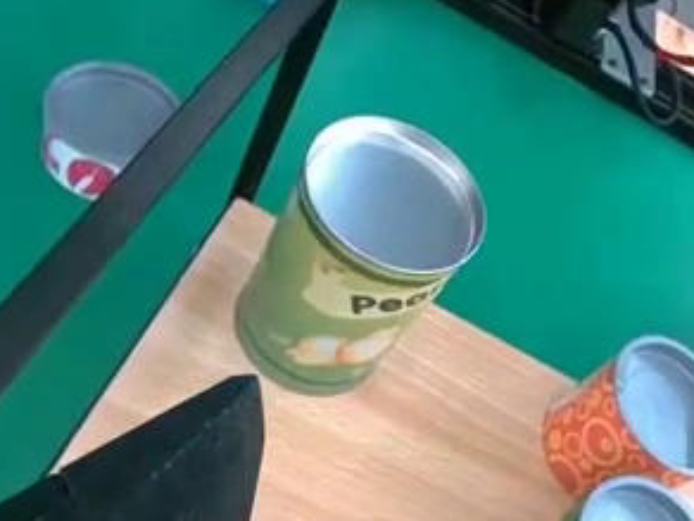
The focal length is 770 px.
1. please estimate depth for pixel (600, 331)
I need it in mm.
approximately 460 mm
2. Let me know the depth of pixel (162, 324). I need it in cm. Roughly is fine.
approximately 32 cm
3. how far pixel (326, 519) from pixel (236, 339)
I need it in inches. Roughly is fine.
approximately 3 in
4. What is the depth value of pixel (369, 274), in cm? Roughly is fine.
approximately 26 cm
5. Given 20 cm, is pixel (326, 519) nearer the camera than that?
no
